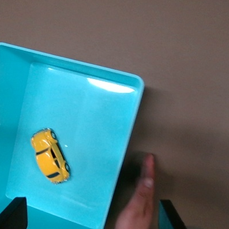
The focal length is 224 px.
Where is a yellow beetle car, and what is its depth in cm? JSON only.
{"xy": [50, 155], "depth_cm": 41.9}
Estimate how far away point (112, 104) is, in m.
0.424
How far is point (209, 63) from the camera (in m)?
0.388
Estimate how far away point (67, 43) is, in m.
0.428
